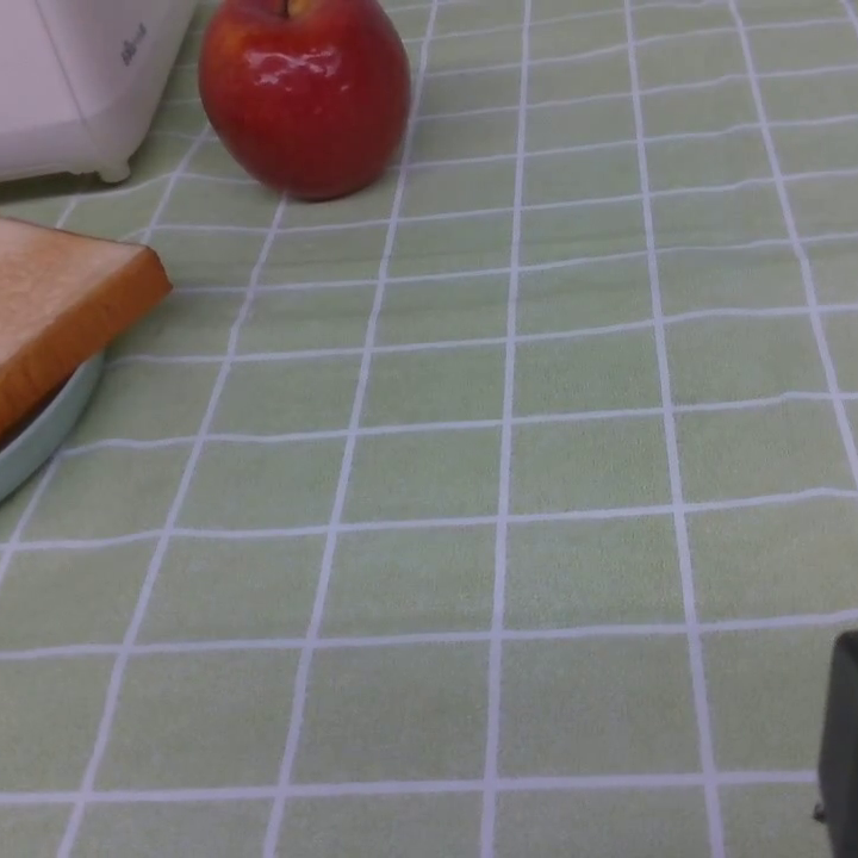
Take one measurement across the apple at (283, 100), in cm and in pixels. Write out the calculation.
Actual size: about 7.8 cm
Edges: (201, 100), (411, 100)
Apparent size = 411 - 201 = 210 px
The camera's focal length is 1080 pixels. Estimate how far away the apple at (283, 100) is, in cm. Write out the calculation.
Distance = focal length * actual size / apparent size = 1080 * 7.8 / 210 = 40.1 cm
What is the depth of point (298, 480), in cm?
32.0
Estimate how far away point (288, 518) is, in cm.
30.9
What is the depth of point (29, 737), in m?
0.27
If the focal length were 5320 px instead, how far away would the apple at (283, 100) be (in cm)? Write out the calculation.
Distance = focal length * actual size / apparent size = 5320 * 7.8 / 210 = 197.6 cm
